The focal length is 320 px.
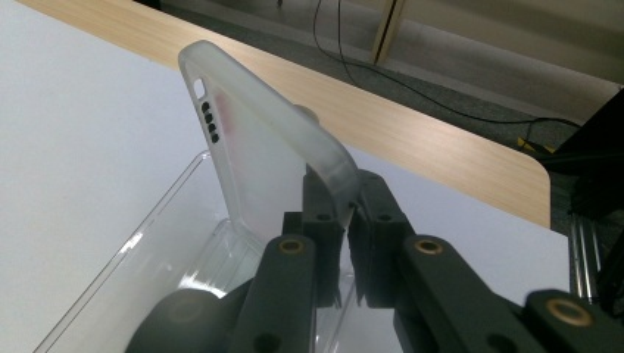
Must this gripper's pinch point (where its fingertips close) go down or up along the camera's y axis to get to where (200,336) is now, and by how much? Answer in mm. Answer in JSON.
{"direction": "down", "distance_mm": 18}

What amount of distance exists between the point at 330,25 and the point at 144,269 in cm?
163.0

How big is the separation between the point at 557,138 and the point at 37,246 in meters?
1.69

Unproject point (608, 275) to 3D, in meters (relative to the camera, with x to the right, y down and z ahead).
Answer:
(0.852, 0.287, 0.913)

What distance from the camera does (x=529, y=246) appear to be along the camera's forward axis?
241 mm

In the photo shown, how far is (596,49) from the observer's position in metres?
1.10

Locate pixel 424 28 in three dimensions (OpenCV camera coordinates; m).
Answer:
(0.600, -0.782, 1.688)

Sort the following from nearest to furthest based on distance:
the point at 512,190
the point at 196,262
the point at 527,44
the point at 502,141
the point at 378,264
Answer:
1. the point at 378,264
2. the point at 196,262
3. the point at 512,190
4. the point at 527,44
5. the point at 502,141

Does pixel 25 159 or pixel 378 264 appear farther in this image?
pixel 25 159

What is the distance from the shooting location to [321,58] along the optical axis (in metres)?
1.48

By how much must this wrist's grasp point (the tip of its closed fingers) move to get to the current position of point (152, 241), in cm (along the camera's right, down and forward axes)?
(-11.5, 3.8, 10.1)

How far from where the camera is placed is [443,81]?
1472mm

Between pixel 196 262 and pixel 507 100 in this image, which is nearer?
pixel 196 262

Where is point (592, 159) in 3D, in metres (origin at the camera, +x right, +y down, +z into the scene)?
(0.867, -0.050, 0.980)

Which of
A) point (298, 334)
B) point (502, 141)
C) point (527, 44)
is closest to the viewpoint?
point (298, 334)

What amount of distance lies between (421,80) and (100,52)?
139.2cm

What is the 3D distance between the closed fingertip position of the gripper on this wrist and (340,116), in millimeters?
230

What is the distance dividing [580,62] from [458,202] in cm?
130.8

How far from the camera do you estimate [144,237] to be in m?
0.21

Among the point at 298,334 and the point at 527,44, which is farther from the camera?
the point at 527,44

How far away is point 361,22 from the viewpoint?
5.362ft

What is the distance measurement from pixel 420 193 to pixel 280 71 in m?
0.21

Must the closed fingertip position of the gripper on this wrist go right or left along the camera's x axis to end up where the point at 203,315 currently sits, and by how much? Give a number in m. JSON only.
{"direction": "left", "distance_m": 0.026}

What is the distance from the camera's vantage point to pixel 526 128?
1364mm

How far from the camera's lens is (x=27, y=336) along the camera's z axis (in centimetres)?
17.6

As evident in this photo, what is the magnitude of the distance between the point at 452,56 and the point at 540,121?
19.83 inches

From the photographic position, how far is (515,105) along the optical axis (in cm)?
143.5
